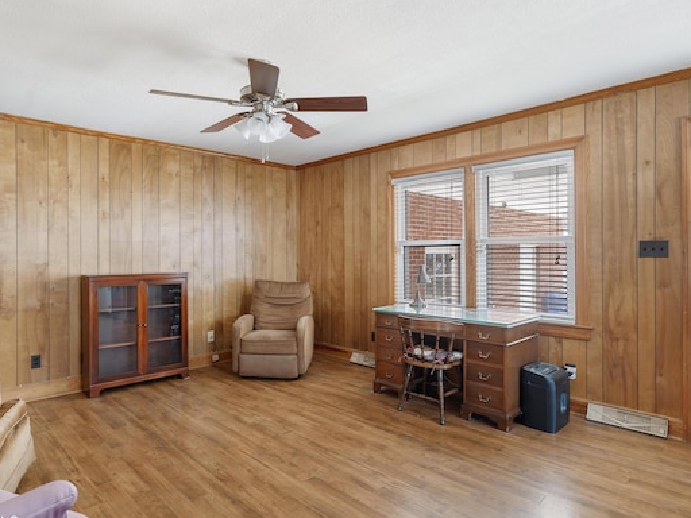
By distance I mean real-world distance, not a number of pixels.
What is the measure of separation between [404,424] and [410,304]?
1276mm

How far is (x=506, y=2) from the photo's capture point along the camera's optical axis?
211 cm

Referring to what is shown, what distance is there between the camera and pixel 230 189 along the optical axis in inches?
200

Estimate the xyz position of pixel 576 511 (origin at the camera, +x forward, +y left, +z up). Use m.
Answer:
(2.12, -1.16, -1.27)

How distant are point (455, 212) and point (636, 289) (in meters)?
1.64

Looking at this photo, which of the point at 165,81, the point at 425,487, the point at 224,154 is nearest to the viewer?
the point at 425,487

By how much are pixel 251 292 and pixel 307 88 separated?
293 centimetres

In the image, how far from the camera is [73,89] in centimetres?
304

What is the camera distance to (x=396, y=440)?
2.91 metres

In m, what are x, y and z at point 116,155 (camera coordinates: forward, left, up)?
(4.18, 2.37, 1.07)

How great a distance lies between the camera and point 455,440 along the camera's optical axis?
9.58ft

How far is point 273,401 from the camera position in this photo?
366 centimetres

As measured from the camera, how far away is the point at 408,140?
14.8 feet

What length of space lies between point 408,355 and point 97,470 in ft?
7.63

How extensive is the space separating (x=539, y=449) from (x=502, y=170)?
2.33m

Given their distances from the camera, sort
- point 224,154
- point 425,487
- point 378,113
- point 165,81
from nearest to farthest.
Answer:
point 425,487
point 165,81
point 378,113
point 224,154

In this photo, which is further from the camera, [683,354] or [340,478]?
[683,354]

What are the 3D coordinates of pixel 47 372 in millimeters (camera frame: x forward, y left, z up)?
(3747, 2783, -1065)

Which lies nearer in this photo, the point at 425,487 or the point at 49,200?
the point at 425,487

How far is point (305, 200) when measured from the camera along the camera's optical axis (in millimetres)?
5712

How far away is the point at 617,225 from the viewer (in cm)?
321

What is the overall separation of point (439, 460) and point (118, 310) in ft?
10.4
